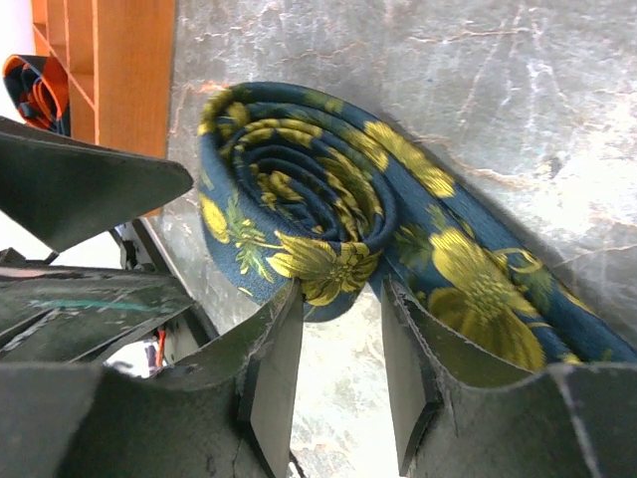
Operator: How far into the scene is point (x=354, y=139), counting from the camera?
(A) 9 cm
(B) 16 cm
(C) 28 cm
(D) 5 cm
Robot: B
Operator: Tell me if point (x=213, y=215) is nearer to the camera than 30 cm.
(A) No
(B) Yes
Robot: B
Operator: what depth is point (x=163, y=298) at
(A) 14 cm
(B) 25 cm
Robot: A
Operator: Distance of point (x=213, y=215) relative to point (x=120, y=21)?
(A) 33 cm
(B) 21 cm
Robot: B
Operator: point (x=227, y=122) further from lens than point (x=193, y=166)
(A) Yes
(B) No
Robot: B
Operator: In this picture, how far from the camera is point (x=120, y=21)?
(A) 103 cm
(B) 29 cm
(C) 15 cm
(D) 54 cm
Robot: B
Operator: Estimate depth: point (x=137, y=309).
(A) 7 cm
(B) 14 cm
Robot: B
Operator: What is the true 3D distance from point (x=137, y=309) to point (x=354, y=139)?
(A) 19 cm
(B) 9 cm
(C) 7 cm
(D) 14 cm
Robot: B
